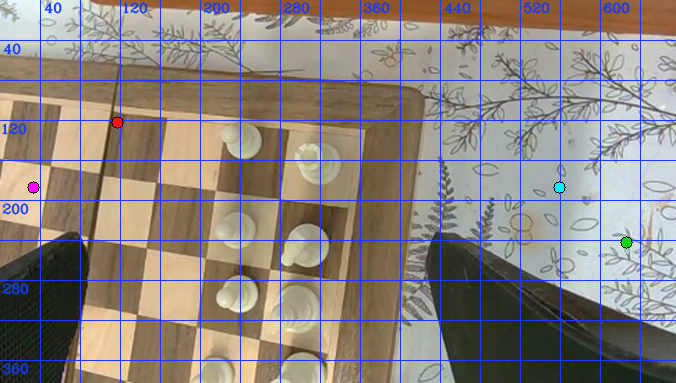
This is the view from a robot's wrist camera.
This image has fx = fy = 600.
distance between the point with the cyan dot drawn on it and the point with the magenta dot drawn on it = 24.3 centimetres
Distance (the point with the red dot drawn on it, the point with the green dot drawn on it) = 22.8 centimetres
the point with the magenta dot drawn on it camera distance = 28.2 centimetres
